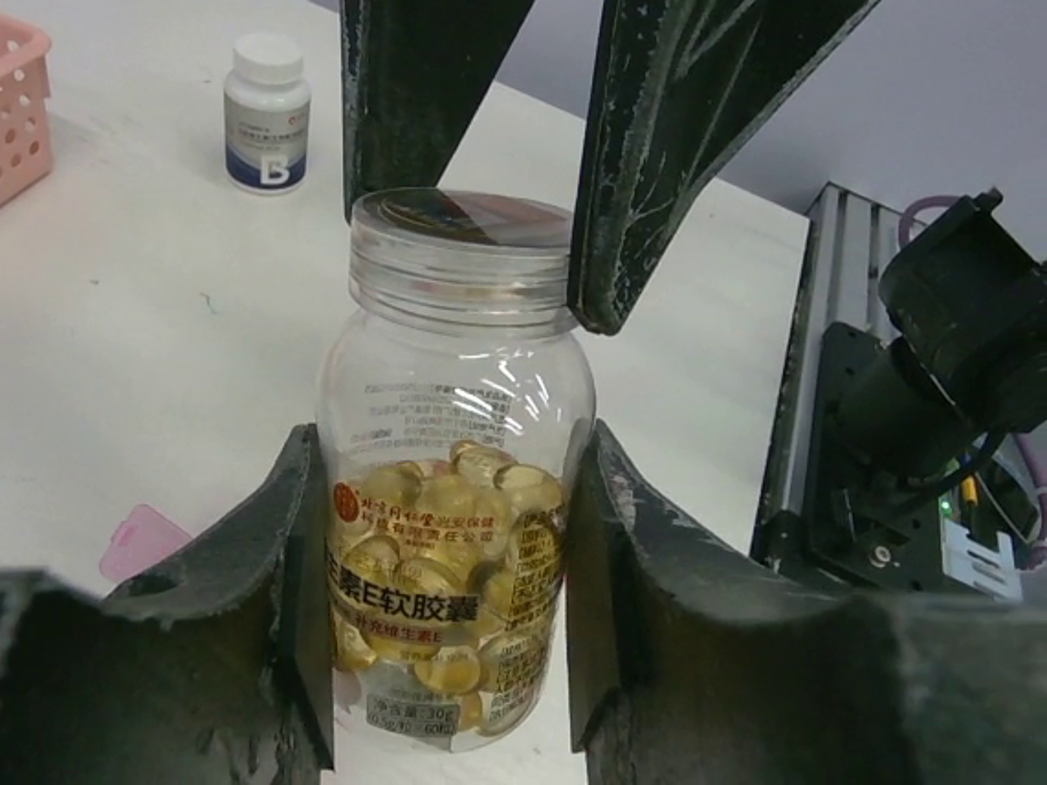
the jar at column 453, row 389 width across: 3.9 cm.
